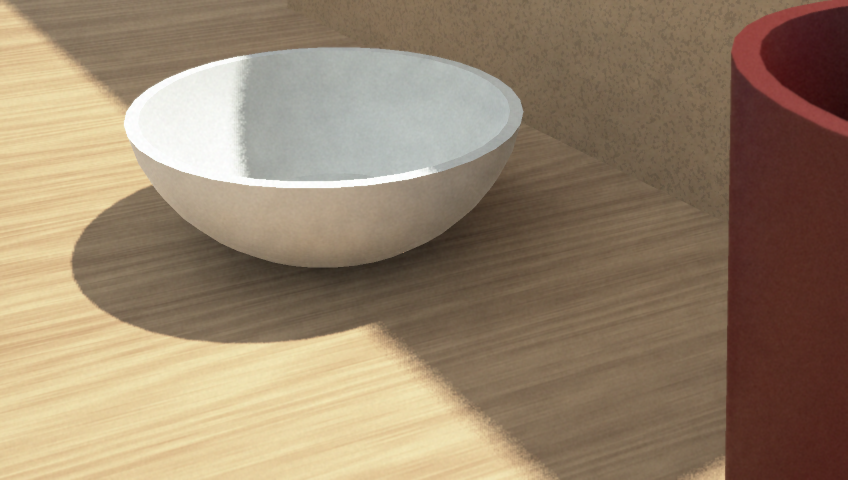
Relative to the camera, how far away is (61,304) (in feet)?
0.704

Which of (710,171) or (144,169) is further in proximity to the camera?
(710,171)

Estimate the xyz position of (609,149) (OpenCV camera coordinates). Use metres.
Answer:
(0.051, -0.025, 0.279)

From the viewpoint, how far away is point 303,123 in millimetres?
270

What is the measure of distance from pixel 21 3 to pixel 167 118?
228mm

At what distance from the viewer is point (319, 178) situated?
0.861 feet

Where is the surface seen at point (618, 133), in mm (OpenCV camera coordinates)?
(53, -29, 274)

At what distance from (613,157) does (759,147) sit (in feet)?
0.580

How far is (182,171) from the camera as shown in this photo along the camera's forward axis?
0.199m

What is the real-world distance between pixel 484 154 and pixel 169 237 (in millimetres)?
83

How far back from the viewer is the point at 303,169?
265mm

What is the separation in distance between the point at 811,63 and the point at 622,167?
0.147 metres

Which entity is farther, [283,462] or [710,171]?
[710,171]

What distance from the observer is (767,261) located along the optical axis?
106mm

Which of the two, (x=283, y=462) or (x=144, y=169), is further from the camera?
(x=144, y=169)

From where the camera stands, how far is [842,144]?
9.1cm

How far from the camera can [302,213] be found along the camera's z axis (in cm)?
19.6

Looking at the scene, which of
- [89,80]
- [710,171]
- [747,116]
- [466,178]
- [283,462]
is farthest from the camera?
[89,80]

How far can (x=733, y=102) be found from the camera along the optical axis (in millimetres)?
111

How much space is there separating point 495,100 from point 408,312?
62 millimetres

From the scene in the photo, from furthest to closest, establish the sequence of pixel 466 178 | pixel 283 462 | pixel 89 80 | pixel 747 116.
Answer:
pixel 89 80 → pixel 466 178 → pixel 283 462 → pixel 747 116

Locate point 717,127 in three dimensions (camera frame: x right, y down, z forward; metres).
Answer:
(0.071, -0.027, 0.244)

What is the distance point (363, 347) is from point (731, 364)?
0.092 meters
